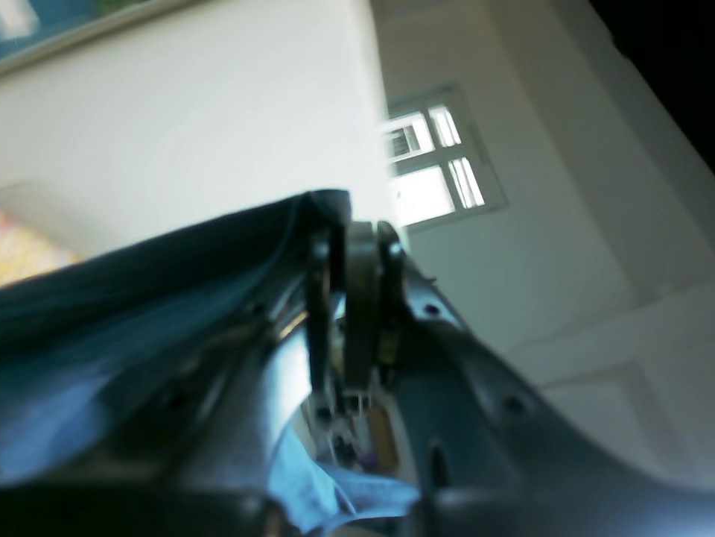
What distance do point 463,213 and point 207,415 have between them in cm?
290.6

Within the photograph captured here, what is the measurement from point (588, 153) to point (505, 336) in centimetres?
142.1

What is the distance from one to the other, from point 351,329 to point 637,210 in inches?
120.61

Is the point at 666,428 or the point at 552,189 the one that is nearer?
the point at 666,428

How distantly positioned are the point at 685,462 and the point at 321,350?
8.989ft

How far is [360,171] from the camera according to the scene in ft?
1.74

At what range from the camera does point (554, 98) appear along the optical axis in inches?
117.89

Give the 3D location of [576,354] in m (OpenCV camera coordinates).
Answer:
(1.254, 0.495, 2.324)

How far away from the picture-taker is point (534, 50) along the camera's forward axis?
10.380 feet

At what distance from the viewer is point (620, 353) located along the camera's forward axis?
2283 millimetres

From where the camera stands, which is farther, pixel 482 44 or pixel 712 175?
pixel 482 44

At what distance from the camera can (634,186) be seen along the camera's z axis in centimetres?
263.2

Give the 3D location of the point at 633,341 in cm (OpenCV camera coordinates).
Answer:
(156.3, 41.2, 229.4)

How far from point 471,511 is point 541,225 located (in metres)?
2.89

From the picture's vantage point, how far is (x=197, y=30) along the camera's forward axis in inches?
13.30

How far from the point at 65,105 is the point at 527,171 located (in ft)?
9.49

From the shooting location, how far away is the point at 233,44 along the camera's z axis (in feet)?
1.16

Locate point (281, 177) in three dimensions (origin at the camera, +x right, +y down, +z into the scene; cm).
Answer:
(-9.6, -11.4, 51.2)

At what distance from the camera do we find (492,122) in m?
3.02

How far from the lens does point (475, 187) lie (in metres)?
2.89

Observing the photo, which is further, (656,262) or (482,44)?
(482,44)
